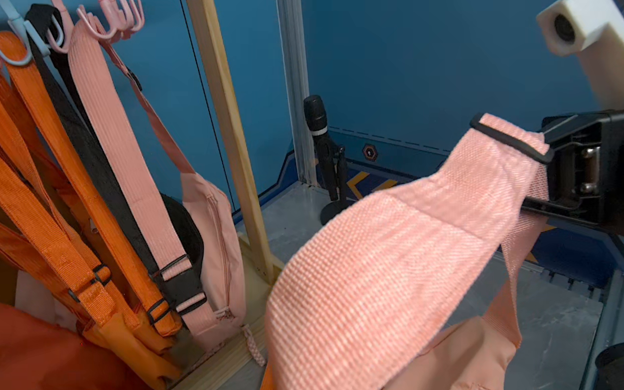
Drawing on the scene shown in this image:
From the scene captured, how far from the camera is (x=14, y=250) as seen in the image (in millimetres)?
351

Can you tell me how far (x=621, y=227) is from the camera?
0.222 m

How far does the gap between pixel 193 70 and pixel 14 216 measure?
1.591 ft

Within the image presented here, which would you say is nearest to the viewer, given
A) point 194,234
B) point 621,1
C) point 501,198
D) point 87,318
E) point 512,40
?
point 501,198

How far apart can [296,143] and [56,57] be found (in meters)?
0.694

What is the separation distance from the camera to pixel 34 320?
34.5 cm

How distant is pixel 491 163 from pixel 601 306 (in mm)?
562

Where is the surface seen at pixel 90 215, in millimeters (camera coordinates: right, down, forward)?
(-263, 23, 381)

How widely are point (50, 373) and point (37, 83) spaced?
0.299 metres

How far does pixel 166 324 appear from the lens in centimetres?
42.8

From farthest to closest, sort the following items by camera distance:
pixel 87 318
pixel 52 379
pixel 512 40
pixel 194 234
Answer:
pixel 512 40 > pixel 194 234 > pixel 87 318 > pixel 52 379

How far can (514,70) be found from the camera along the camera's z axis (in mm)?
624

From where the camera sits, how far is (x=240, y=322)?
506 mm

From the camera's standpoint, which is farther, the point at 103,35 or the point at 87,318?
the point at 87,318

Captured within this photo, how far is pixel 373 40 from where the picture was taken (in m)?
0.767

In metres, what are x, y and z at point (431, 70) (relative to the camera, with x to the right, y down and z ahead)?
(0.234, -0.228, 0.713)

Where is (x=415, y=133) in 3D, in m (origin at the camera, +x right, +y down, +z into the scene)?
(0.229, -0.126, 0.792)

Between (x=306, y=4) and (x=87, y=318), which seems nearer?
(x=87, y=318)

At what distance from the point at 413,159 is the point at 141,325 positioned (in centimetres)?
65.9

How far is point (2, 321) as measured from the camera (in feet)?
1.042

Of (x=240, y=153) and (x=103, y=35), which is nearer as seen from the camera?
(x=103, y=35)

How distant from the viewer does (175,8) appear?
2.155 feet
